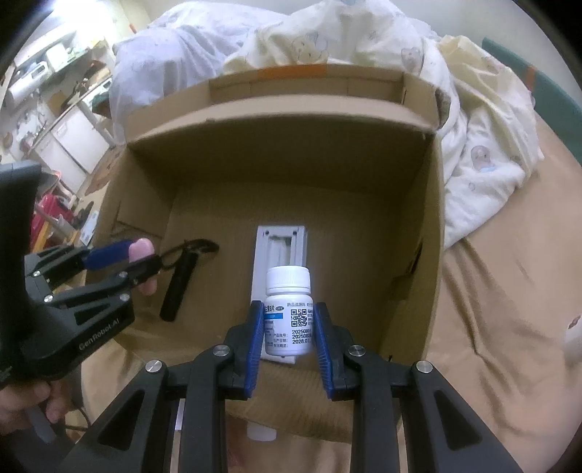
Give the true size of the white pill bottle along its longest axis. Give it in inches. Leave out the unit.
1.8
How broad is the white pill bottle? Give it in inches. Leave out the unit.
0.9
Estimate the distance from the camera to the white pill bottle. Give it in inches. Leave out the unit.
4.2
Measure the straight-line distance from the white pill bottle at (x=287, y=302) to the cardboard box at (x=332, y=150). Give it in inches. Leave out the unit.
4.4
